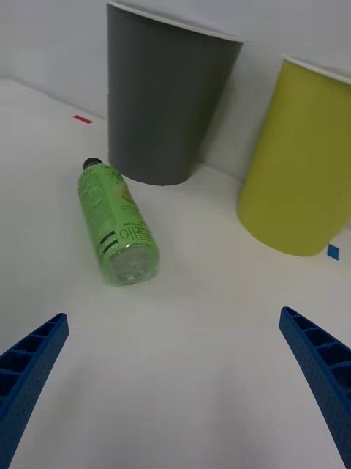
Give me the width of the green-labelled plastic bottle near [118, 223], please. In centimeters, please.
Approx. 6.0 centimeters
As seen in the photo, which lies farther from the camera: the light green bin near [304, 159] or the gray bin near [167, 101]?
The gray bin
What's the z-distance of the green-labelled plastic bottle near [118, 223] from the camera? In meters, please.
Approx. 0.296 meters
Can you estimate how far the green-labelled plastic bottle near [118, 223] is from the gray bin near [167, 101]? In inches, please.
Approx. 8.0 inches
